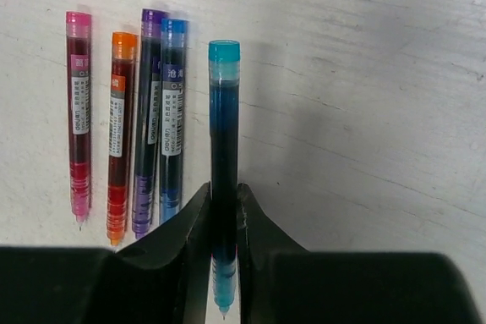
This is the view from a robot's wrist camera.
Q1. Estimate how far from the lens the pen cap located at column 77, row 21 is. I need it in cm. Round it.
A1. 15 cm.

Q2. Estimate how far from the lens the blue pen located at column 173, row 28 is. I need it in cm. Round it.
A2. 13 cm.

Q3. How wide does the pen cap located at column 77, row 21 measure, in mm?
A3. 11 mm.

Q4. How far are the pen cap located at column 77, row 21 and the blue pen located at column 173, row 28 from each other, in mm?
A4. 52 mm.

